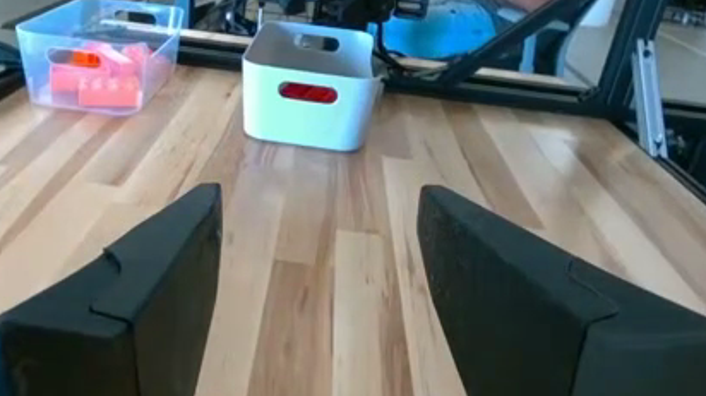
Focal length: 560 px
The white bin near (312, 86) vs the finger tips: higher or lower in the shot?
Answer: In the shot, the white bin near (312, 86) appears higher than the finger tips.
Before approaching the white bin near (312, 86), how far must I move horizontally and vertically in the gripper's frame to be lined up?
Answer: Aligning the claw with the white bin near (312, 86) in the gripper frame takes 0.8 inches to the right and 4.0 inches down.
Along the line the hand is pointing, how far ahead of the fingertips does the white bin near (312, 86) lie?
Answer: In the pointing direction, the distance still to close between the jaws and the white bin near (312, 86) is 16.5 inches.
